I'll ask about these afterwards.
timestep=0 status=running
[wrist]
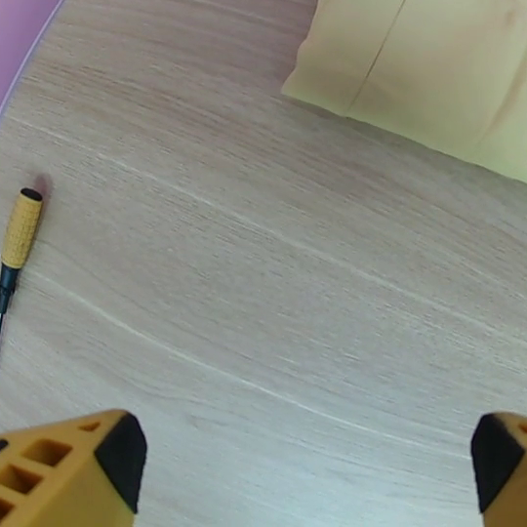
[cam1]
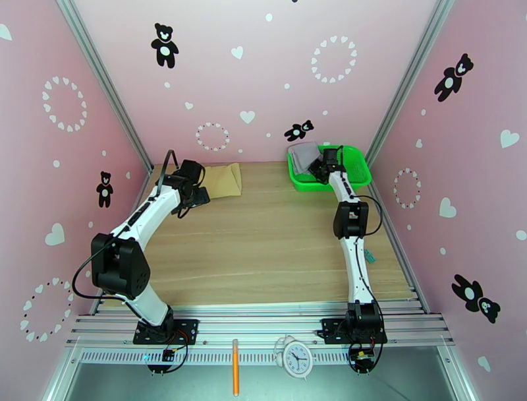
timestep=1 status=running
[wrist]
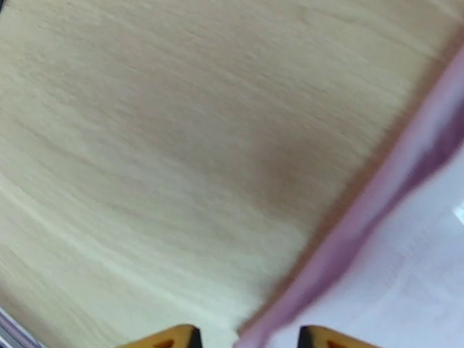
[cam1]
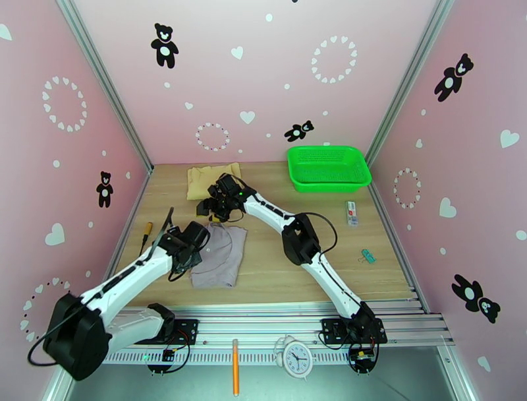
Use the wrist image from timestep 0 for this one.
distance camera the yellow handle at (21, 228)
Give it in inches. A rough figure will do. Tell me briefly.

Its depth is about 9 in.

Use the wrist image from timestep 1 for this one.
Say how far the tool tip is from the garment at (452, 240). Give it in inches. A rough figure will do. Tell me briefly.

Approximately 4 in.

